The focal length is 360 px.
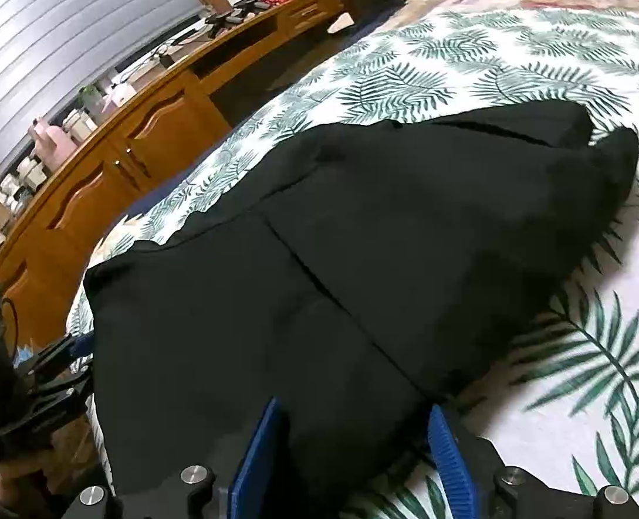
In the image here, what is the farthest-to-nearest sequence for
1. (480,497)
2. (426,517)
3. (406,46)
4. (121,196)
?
(121,196)
(406,46)
(426,517)
(480,497)

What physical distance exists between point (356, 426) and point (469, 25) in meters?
0.788

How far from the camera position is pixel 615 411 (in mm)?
108

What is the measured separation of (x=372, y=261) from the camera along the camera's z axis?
0.516ft

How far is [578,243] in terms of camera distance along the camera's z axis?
13.9 cm

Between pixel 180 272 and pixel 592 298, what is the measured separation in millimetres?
233

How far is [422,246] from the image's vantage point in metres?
0.151

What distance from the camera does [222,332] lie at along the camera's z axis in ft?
0.558

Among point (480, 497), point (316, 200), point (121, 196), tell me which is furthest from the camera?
point (121, 196)

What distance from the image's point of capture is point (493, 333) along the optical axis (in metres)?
0.133

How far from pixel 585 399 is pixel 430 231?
0.338 feet

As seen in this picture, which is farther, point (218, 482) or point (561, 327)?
point (561, 327)

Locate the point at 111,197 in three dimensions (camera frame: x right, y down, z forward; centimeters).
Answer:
(-65.4, -21.3, 101.5)

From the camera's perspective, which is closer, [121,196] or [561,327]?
[561,327]

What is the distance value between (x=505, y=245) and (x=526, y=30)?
1.958ft

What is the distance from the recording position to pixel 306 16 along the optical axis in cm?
145.8

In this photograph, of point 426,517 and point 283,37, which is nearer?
point 426,517

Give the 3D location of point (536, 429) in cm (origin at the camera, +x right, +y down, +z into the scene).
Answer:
(9.2, 7.0, 12.4)

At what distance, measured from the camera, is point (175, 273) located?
213mm

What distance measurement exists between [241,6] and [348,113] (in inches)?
60.68

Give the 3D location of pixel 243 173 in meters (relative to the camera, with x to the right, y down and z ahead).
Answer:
(-0.114, -0.129, 0.529)

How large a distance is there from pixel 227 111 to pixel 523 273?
4.524 ft

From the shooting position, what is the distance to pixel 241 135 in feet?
2.323
